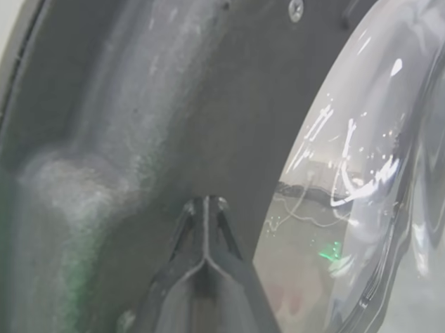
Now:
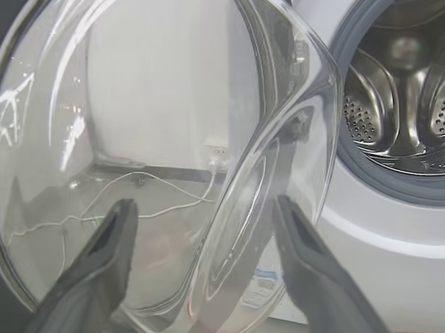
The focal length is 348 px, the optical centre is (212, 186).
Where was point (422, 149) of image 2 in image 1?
out of view
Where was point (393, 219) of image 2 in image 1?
out of view
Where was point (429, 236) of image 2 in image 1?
out of view
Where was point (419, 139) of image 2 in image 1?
out of view
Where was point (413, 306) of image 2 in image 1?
out of view
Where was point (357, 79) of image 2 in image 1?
out of view
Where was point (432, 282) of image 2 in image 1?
out of view
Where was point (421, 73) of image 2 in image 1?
out of view
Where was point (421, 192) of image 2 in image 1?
out of view
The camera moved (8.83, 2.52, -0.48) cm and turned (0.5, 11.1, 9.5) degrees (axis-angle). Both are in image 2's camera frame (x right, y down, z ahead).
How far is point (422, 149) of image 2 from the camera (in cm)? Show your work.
Same point in image 1: out of view, so can't triangulate
Depth by eye: about 82.9 cm
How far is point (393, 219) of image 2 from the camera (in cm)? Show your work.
Same point in image 1: out of view, so can't triangulate
Depth by eye: about 53.1 cm
